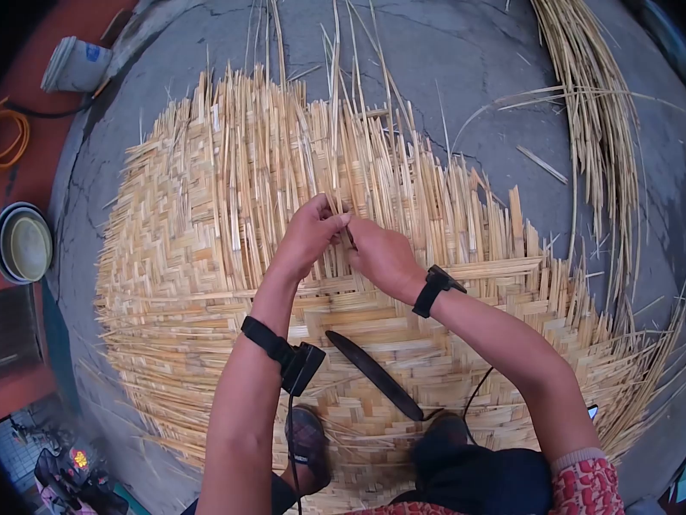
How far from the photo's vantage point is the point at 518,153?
393 millimetres

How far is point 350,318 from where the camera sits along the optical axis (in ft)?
1.483

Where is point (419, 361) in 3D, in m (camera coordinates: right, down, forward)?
(0.136, 0.186, 0.432)

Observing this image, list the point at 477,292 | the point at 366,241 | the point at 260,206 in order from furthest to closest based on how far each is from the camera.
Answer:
the point at 260,206 → the point at 477,292 → the point at 366,241

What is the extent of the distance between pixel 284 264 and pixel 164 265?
466 mm

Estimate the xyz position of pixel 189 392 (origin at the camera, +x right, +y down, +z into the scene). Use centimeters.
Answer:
(-42.7, 35.9, 56.1)

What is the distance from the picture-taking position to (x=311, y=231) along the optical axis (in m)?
0.330

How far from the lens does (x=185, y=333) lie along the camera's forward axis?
560 millimetres

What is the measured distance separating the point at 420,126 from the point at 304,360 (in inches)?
17.00

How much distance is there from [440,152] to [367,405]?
0.504 m

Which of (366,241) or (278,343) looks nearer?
(278,343)

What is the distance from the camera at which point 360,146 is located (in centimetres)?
43.2

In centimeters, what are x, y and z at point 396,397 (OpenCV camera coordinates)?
(10.0, 26.4, 43.9)

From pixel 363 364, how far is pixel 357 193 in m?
0.301

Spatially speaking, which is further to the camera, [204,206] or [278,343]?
[204,206]

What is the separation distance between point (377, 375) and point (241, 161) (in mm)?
495

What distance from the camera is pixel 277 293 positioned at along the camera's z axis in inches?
11.59

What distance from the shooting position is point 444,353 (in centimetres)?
42.4

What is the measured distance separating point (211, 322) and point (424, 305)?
455mm

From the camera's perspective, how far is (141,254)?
0.590 meters

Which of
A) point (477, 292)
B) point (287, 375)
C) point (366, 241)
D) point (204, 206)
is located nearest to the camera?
point (287, 375)

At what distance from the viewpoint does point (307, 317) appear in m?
0.470

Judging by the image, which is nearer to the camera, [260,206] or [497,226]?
[497,226]
